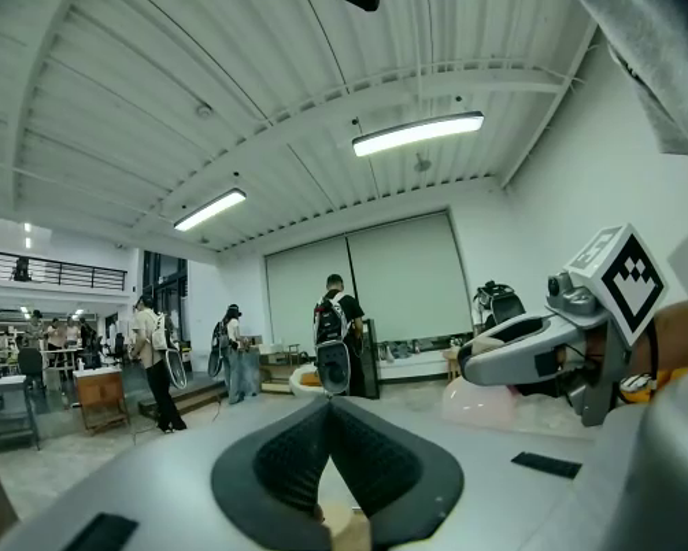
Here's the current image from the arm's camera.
How far does the camera sit from the point at column 310, row 178 (m)? Number only.
Answer:
2.69
how far away is the point at column 507, row 263 from the camera in this shot
Report lengths in m. Number only.
Answer:
2.90
Tell me by how much the point at column 455, row 199 is farther from the camera than the point at column 311, row 155. Report lengths in m. Number only.
Answer:
0.95
